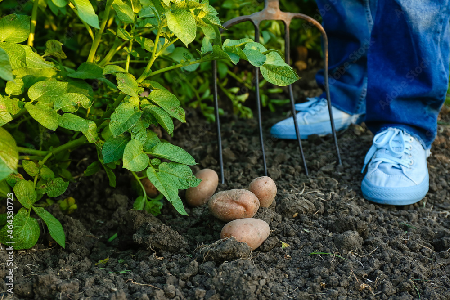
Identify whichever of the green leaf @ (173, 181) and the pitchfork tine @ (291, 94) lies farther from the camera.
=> pitchfork tine
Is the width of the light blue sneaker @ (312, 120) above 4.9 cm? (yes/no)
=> Yes.
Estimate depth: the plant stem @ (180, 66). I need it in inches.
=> 37.1
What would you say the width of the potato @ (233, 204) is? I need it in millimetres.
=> 52
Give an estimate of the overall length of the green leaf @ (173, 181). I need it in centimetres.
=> 9.5
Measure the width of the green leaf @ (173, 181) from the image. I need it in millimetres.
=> 58
